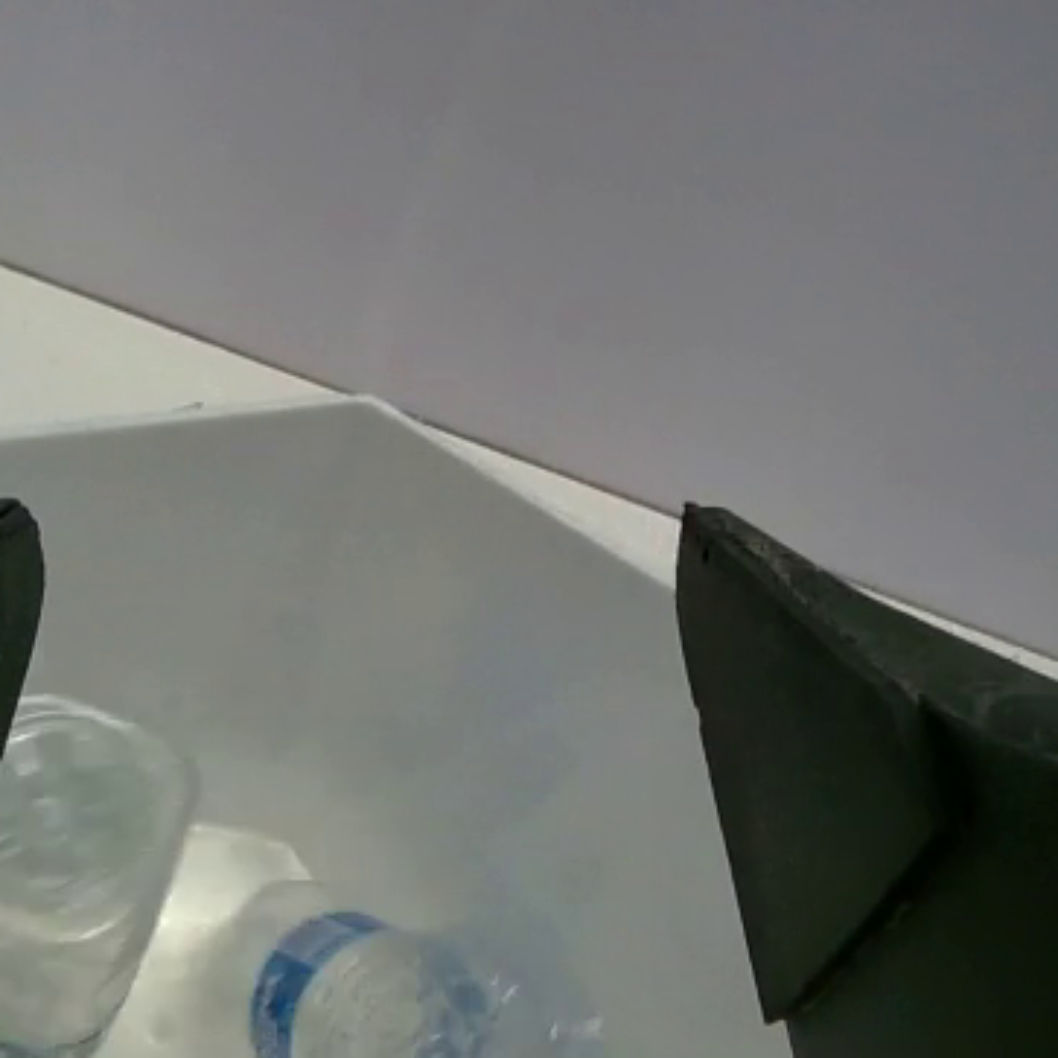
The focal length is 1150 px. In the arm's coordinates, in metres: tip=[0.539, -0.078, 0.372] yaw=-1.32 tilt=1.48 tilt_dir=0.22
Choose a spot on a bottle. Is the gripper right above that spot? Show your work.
Bottle: at (88, 805)
Going straight down, the gripper lands at: (162, 886)
Offset right in the image ~ -0.025 m
Offset up in the image ~ 0.016 m
Image right, in the arm's axes = (cos(yaw), sin(yaw)) = (cos(-1.32), sin(-1.32)) = (0.248, -0.969)
Image up, in the arm's axes = (-sin(yaw), cos(yaw)) = (0.969, 0.248)
Move = offset right * image right + offset up * image up = -0.025 * (0.248, -0.969) + 0.016 * (0.969, 0.248) = (0.009, 0.028) m
Goal = tip + move = (0.539, -0.078) + (0.009, 0.028) = (0.548, -0.050) m
Length of the move = sqrt(0.009**2 + 0.028**2) = 0.029 m
Lined up (within 0.02 m)? 0.029 >= 0.02, so no
